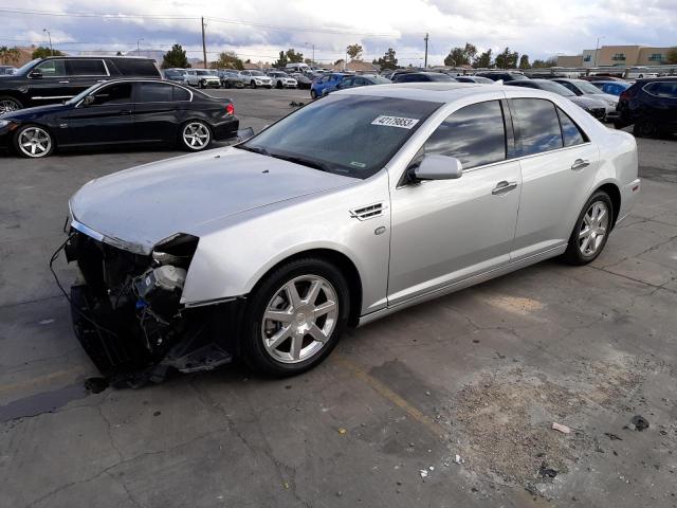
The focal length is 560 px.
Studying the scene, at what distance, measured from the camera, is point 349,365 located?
345cm

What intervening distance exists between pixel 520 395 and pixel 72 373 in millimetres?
2615

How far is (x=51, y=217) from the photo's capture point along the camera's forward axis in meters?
6.48

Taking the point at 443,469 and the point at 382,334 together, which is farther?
the point at 382,334

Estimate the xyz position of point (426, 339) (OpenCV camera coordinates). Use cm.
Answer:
(60, 58, 379)

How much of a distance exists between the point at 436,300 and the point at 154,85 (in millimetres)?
8369

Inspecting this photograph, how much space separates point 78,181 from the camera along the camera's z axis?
330 inches

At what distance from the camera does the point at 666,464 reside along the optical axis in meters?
2.63

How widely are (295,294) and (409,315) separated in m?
1.29

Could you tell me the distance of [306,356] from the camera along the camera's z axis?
3297 mm

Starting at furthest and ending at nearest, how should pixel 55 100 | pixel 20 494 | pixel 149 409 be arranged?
pixel 55 100 → pixel 149 409 → pixel 20 494

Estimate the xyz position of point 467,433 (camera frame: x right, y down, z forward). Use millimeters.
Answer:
(653, 911, 2828)

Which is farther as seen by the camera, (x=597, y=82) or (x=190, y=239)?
(x=597, y=82)

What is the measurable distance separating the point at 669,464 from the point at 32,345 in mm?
3687

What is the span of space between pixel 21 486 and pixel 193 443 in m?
0.73

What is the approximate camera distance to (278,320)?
122 inches

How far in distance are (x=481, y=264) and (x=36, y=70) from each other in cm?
1293

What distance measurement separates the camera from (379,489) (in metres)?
2.44

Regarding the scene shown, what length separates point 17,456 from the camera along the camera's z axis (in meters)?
2.60

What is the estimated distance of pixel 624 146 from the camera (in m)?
5.16

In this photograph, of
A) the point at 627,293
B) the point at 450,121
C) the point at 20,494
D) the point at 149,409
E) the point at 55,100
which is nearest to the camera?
the point at 20,494

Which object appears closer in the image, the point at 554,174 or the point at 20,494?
the point at 20,494

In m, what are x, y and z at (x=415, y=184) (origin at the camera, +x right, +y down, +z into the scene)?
(0.48, -0.44, 3.51)
